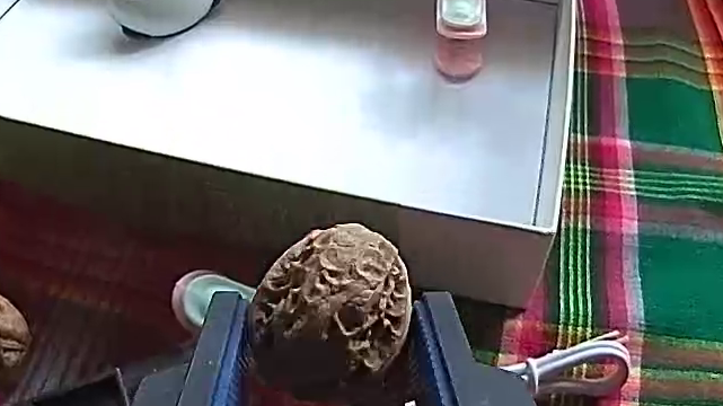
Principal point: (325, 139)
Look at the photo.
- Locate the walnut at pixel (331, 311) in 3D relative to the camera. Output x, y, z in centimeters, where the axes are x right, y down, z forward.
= (0.1, 2.6, 10.2)
